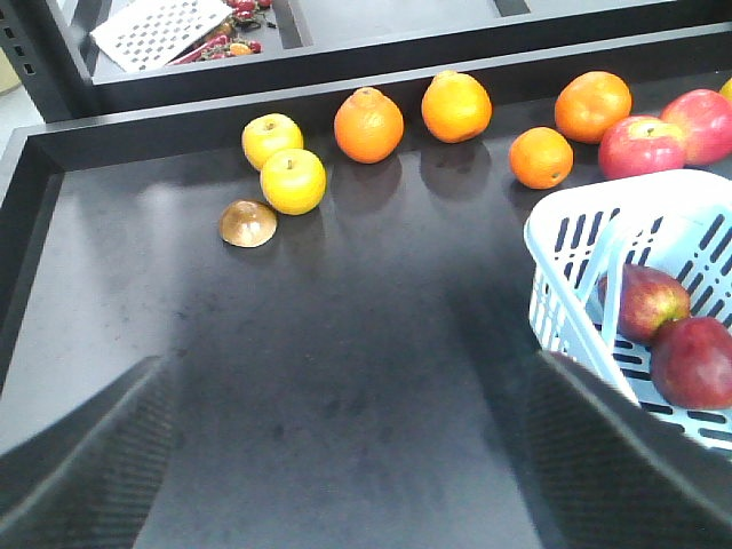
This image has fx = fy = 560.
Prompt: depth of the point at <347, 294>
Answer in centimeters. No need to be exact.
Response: It's about 63 cm away.

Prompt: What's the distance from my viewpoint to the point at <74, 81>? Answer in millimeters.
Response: Depth: 777 mm.

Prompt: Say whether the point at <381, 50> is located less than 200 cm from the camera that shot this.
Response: yes

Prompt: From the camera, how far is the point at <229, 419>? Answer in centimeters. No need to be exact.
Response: 54 cm from the camera.

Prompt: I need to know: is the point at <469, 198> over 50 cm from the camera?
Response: yes

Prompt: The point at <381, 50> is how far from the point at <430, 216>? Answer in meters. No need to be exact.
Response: Roughly 0.31 m.

